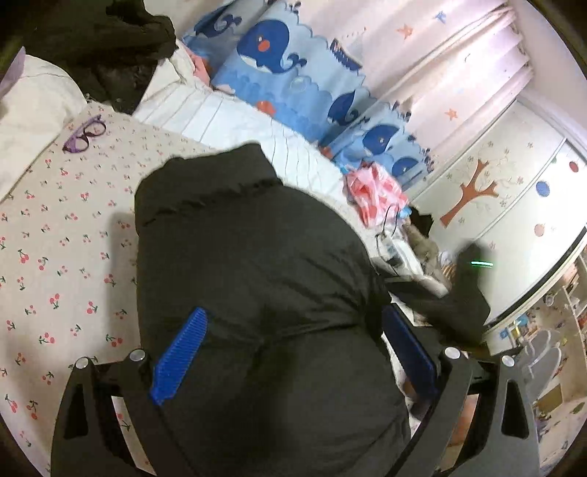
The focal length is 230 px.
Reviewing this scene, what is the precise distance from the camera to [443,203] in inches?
57.27

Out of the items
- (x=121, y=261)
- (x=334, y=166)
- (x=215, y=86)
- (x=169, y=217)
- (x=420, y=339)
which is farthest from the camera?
(x=334, y=166)

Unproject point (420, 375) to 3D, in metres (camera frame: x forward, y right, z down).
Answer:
(0.066, 0.050, 0.050)

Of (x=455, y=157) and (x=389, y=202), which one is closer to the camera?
(x=389, y=202)

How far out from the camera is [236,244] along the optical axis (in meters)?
0.148

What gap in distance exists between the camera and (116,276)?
222 mm

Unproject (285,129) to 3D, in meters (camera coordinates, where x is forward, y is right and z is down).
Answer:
(0.840, -0.014, -0.481)

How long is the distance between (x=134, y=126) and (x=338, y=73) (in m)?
0.819

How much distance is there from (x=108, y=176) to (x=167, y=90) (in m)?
0.390

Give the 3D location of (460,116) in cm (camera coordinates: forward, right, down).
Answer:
(92.8, 107.7, -82.0)

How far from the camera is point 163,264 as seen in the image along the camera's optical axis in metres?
0.140

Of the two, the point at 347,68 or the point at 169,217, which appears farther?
the point at 347,68

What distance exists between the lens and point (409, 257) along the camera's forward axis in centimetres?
94.9

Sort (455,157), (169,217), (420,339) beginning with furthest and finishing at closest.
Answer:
(455,157), (169,217), (420,339)

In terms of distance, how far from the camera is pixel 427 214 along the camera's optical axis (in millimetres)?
1548

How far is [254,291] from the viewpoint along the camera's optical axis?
0.133 meters

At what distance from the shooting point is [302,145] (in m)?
0.829

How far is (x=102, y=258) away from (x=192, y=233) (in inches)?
7.26

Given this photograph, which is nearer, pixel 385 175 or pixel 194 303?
pixel 194 303

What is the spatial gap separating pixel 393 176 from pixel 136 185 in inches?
53.75

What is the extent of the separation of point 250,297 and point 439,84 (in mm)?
1306

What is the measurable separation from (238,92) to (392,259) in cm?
93.0

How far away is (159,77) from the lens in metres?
0.455
